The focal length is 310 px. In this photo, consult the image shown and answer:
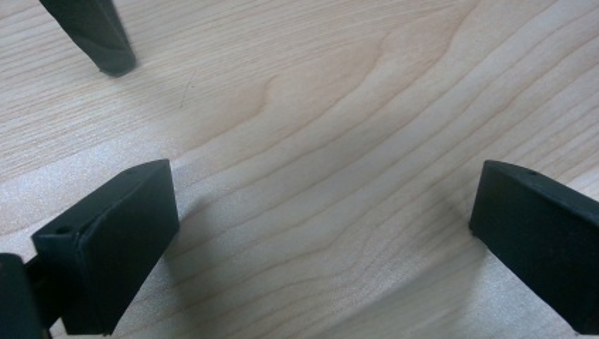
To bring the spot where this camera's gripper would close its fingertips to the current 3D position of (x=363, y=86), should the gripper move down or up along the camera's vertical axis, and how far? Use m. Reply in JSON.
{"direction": "up", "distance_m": 0.048}

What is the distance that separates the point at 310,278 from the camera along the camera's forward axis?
0.410ft

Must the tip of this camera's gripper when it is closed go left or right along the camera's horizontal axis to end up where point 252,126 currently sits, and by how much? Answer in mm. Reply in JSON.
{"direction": "left", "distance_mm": 33}

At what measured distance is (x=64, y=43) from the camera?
0.16 meters

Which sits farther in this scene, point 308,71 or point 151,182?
point 308,71

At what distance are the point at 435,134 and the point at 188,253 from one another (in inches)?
4.91

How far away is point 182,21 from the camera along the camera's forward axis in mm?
165

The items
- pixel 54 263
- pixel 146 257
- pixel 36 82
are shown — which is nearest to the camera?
pixel 54 263

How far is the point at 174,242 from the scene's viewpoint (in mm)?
128

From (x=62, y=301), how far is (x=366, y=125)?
128mm

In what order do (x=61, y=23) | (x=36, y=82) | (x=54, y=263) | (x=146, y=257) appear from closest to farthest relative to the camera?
(x=54, y=263) < (x=146, y=257) < (x=61, y=23) < (x=36, y=82)

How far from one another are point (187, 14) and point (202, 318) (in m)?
0.15

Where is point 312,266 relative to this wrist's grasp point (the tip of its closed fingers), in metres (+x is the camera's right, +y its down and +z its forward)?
(-0.005, 0.034, 0.014)

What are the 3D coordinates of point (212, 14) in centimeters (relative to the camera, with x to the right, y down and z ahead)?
(-4.7, -8.4, 16.7)

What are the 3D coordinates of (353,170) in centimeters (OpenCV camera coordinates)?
(2.5, 0.1, 14.0)

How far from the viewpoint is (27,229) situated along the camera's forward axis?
128 millimetres

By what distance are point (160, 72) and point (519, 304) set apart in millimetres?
193

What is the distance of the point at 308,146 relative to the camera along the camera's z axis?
144 millimetres

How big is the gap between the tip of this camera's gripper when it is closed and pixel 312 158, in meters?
0.03

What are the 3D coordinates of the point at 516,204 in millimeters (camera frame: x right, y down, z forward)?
(58, 9, 81)

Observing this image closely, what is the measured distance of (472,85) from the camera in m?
0.16

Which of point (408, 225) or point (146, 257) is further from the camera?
point (408, 225)

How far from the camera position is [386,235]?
13.1 centimetres

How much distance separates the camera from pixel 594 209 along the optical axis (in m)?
0.07

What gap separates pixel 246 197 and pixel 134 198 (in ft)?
0.20

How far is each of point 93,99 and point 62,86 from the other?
18 millimetres

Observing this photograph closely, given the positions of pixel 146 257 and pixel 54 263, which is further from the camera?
pixel 146 257
